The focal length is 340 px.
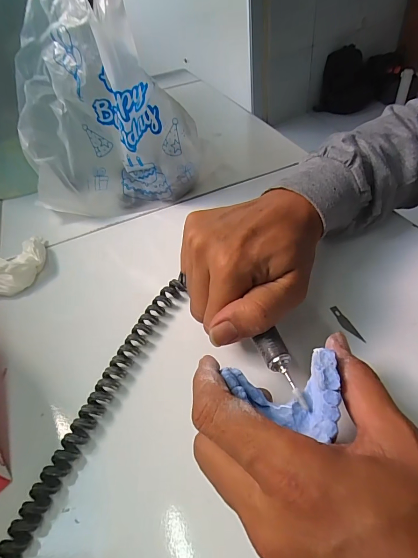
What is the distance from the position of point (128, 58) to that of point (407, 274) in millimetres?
303

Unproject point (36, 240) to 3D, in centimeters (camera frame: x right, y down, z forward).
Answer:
(-17.8, -4.1, 34.8)

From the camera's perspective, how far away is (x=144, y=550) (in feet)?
0.645

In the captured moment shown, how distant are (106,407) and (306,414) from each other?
0.444 feet

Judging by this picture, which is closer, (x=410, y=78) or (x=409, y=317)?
(x=409, y=317)

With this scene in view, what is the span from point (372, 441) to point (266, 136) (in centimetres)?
44.2

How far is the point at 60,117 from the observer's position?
0.337 metres

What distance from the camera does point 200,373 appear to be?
0.187m

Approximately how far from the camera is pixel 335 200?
264 millimetres

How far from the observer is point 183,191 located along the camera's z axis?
1.293 feet

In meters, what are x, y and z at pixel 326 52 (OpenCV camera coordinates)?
(0.660, -1.280, 1.810)

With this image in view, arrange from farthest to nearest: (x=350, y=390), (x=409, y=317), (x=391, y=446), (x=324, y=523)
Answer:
(x=409, y=317)
(x=350, y=390)
(x=391, y=446)
(x=324, y=523)

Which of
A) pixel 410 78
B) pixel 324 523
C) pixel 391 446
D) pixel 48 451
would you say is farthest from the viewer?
pixel 410 78

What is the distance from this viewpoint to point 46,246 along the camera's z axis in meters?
0.371

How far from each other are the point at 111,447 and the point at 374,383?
0.551 feet

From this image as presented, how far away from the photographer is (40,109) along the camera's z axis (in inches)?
13.12

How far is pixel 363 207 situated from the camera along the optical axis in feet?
0.971

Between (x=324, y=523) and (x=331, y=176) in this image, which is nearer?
(x=324, y=523)

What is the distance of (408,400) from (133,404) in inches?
7.32

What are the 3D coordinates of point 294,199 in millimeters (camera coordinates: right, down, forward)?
(67, -63, 258)

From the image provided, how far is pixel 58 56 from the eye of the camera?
1.011 ft

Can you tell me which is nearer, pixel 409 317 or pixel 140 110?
pixel 409 317

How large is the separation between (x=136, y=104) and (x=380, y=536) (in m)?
0.333
